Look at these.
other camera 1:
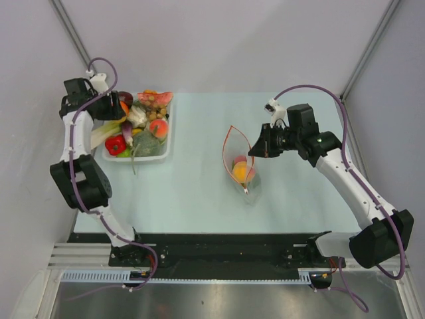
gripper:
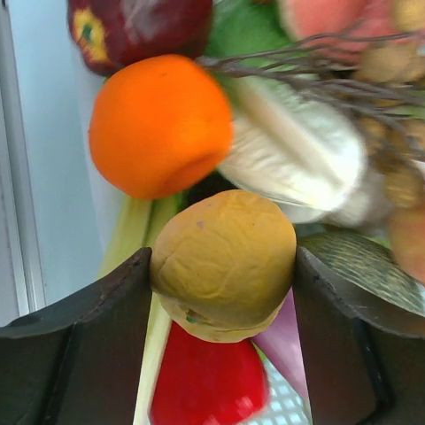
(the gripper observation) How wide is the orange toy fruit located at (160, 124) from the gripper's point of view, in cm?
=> 7.0 cm
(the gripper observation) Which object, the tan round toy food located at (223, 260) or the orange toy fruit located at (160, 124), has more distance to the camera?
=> the orange toy fruit
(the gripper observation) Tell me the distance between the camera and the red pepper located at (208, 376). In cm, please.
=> 18.8 cm
